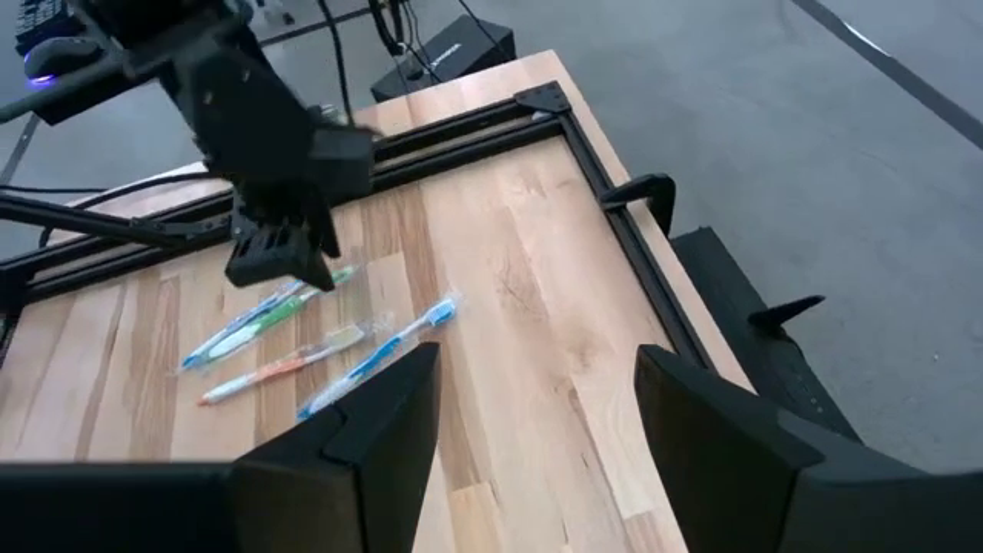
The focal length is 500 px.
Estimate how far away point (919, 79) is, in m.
1.733
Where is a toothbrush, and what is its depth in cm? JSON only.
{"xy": [441, 312], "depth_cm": 50.5}
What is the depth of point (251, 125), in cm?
28.9
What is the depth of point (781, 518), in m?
0.060
